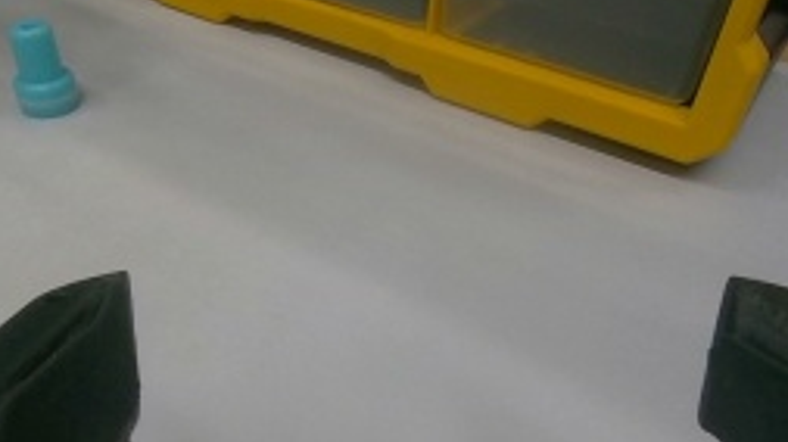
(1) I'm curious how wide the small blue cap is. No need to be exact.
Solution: 2 cm.
